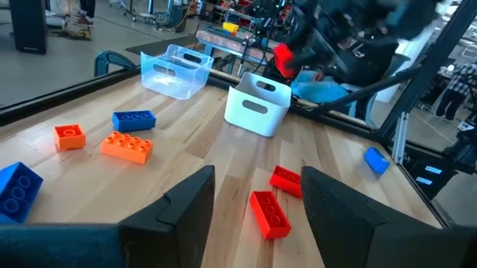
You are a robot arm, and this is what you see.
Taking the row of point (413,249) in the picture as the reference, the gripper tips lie above it.
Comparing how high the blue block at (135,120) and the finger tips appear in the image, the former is higher.
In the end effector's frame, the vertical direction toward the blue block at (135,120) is down.
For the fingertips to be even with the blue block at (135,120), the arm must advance 29.7cm.
